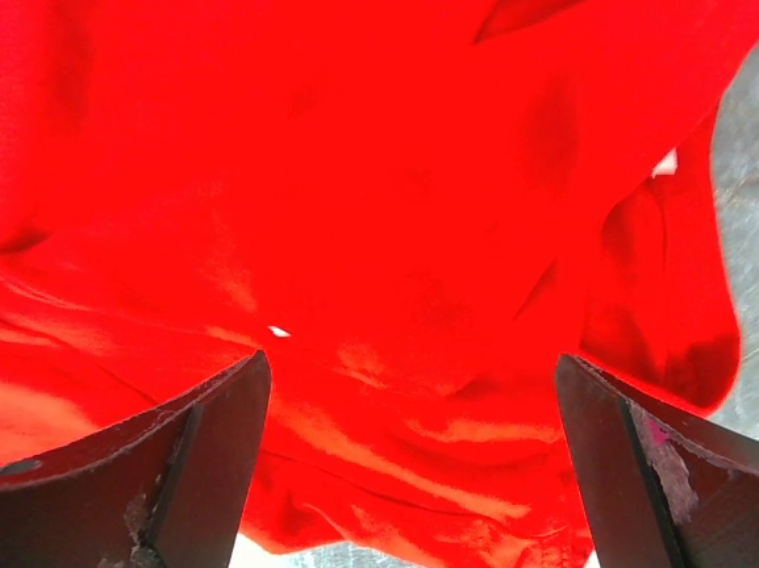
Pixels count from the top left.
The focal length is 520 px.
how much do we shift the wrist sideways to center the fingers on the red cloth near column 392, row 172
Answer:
Left 0.005 m
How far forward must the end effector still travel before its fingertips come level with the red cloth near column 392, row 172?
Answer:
Around 0.036 m
